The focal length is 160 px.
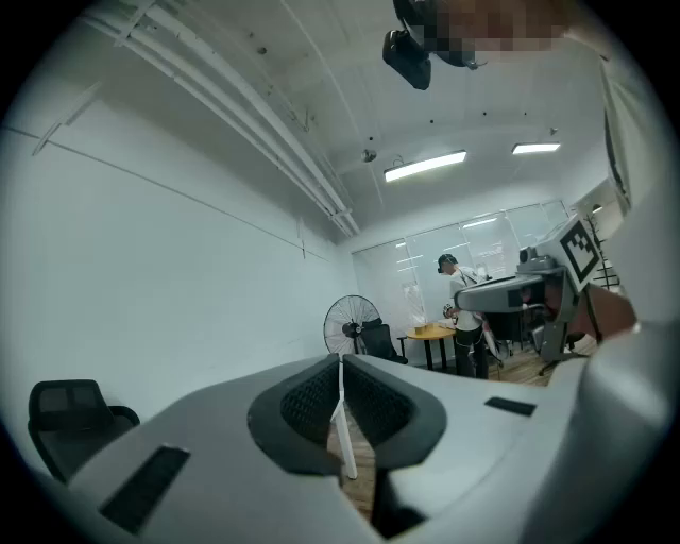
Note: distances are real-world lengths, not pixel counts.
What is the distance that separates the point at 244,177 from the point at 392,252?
2.527m

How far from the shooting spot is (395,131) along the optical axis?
2011 millimetres

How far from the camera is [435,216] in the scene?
2605mm

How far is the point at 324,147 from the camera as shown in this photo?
221.0cm

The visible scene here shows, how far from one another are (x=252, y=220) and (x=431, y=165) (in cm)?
226.4

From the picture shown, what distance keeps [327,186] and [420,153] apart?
1941 millimetres

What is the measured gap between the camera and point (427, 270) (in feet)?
8.465

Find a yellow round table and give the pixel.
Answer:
(429, 334)

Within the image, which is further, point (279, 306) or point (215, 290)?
point (279, 306)

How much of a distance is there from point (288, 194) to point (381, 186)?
200.0cm

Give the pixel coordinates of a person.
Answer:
[470,336]

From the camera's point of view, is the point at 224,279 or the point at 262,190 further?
the point at 262,190

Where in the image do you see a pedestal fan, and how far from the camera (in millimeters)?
[351,322], 1748 millimeters

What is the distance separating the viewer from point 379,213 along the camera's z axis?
3021 mm

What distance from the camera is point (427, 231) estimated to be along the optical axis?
2648 millimetres

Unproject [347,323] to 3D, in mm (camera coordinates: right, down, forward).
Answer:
(101, 565, 1745)

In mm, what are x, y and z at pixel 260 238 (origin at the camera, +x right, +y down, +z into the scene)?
(-728, -324, 1394)

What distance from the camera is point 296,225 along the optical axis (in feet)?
6.757

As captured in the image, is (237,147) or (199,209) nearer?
(199,209)

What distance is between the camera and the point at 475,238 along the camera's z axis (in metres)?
2.276
